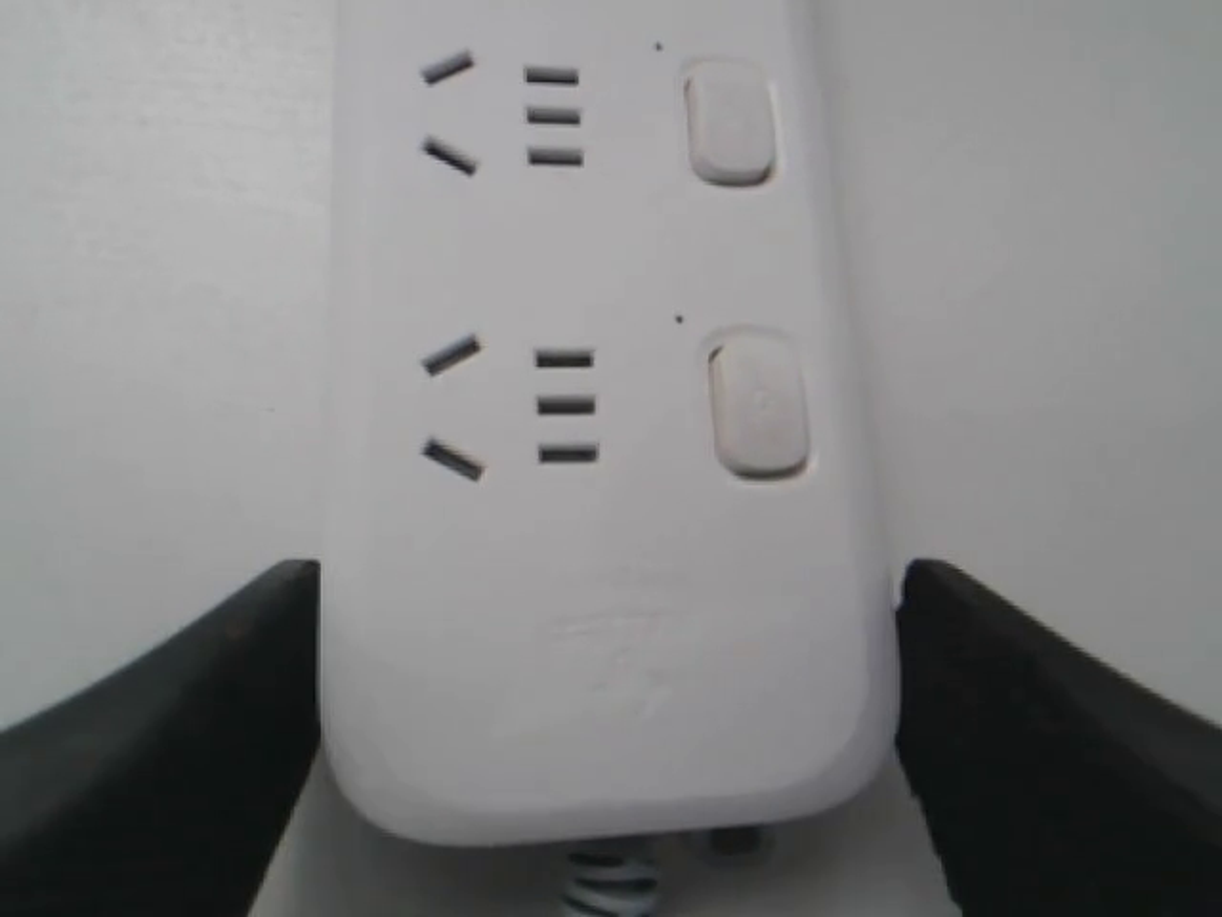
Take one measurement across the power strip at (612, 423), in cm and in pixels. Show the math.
Actual span ≈ 7.0 cm
Edge pixels: (335, 423), (865, 423)
Span in the image = 865 − 335 = 530 px
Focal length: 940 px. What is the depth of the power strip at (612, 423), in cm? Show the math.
Depth = focal length × actual span / span in the image = 940 × 7.0 / 530 = 12.4 cm
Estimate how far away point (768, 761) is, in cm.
11.1
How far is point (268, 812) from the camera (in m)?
0.103
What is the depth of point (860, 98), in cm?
17.4
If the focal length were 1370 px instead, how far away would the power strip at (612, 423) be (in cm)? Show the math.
Depth = focal length × actual span / span in the image = 1370 × 7.0 / 530 = 18.1 cm
